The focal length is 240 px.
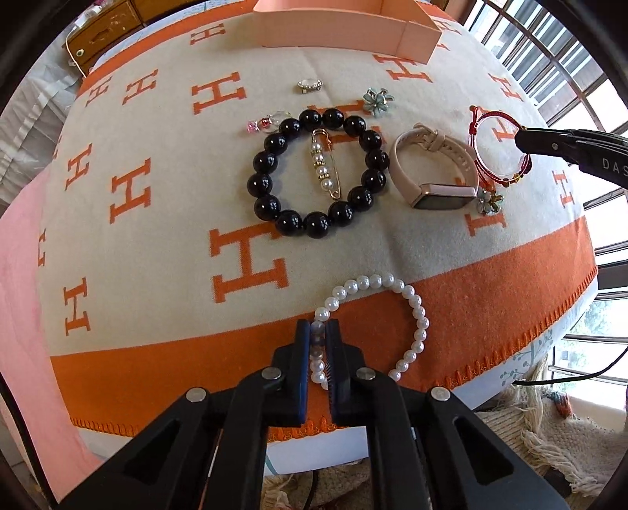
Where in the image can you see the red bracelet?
(485,173)

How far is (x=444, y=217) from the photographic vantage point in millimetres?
144

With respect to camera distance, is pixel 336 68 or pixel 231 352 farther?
pixel 336 68

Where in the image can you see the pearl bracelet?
(416,314)

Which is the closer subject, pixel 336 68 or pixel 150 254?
pixel 150 254

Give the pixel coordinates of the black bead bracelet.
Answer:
(271, 204)

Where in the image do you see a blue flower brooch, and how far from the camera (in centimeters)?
(378, 101), 14.1 centimeters

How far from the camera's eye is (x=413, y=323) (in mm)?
136

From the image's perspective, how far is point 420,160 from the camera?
0.489ft

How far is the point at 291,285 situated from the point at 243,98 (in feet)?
0.50

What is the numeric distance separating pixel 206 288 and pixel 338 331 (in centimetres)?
8.4

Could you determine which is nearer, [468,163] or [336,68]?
[468,163]

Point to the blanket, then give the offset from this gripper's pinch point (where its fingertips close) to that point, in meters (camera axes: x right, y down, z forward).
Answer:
[157, 235], offset (-0.106, -0.056, 0.009)

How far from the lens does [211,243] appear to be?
14.0cm

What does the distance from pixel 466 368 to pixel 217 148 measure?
0.23 m

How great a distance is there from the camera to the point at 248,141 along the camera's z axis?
0.486ft

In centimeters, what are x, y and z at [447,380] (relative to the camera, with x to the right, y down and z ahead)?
(9.0, 7.7, 13.0)

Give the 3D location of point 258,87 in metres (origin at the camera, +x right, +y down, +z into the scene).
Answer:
(-0.044, -0.147, 0.155)

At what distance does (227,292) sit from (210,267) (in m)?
0.02

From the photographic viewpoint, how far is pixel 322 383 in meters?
0.13

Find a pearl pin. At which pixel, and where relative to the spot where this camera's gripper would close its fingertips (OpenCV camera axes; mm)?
(324, 165), offset (8, -98, 11)

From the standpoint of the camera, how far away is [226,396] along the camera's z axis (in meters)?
0.07

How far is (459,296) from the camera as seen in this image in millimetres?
138
